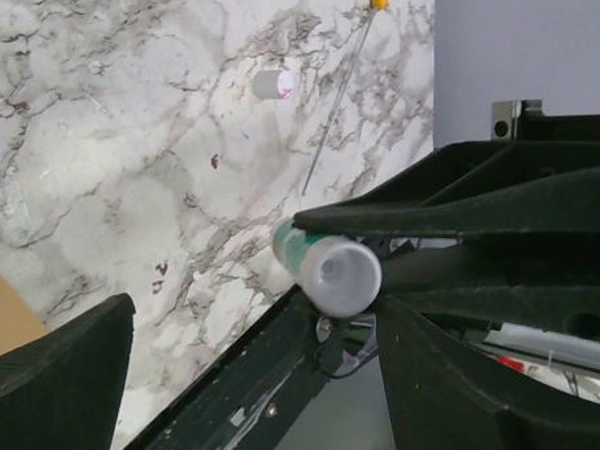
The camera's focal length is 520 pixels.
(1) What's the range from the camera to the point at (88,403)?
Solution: 0.109 m
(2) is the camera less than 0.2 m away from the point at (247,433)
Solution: no
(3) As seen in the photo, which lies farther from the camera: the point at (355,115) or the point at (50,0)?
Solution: the point at (355,115)
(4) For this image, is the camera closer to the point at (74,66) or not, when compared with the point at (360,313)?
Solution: no
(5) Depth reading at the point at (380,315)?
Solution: 0.144 m
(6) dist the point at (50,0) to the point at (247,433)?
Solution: 0.343 m
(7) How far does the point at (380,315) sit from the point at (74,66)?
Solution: 0.193 m
